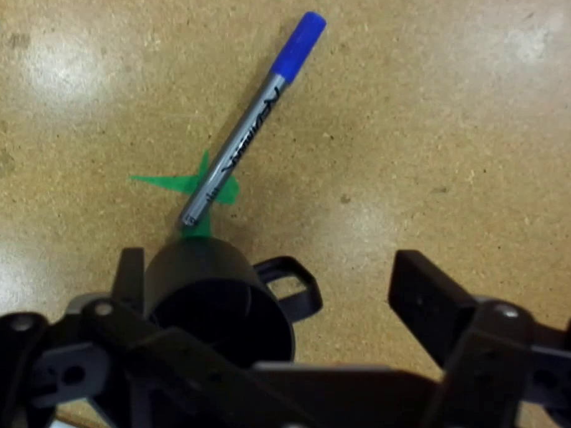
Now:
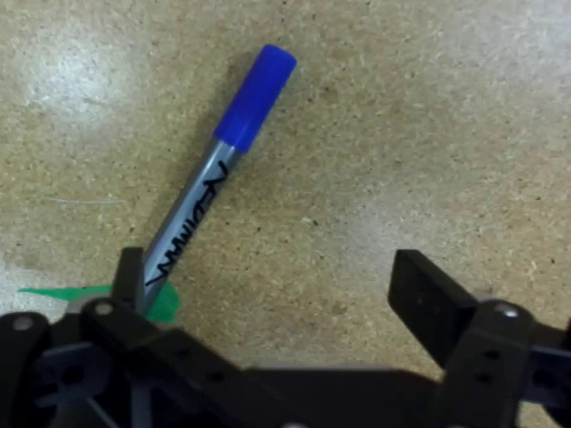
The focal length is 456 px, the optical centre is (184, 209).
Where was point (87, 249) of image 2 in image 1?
[178, 149]
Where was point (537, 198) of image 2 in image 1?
[475, 127]
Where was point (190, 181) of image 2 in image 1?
[251, 104]
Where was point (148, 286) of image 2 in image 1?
[224, 171]
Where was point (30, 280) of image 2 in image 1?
[137, 169]
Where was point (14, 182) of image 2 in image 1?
[132, 99]
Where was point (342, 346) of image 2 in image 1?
[346, 226]
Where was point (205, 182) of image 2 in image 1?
[265, 101]
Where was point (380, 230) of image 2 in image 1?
[374, 144]
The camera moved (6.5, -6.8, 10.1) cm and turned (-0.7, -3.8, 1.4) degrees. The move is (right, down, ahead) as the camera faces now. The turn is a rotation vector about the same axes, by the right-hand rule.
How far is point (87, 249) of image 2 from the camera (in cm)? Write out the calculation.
Match in image 1: (178, 149)
Lens distortion: small
Without the rotation = (178, 149) rotated by (0.7, 3.8, -1.4) degrees = (207, 143)
Parallax in x = 207 - 87 = 120 px
Pixels from centre = 207 - 184 = 23 px
Depth = (focal length * move right - pixels from centre * move ahead) / parallax = (456 * 6.5 - 23 * 10.1) / 120 = (2964 - 232.3) / 120 = 2731.7 / 120 = 22.8 cm
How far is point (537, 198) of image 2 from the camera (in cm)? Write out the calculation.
Match in image 1: (475, 127)
Lens distortion: small
Without the rotation = (475, 127) rotated by (0.7, 3.8, -1.4) degrees = (518, 109)
Parallax in y = 109 - 198 = -89 px
Pixels from centre = 109 - 209 = -100 px
Depth = (focal length * move down - pixels from centre * move ahead) / parallax = (456 * (-6.8) - (-100) * 10.1) / (-89) = (-3100.8 - (-1010)) / (-89) = -2090.8 / (-89) = 23.5 cm
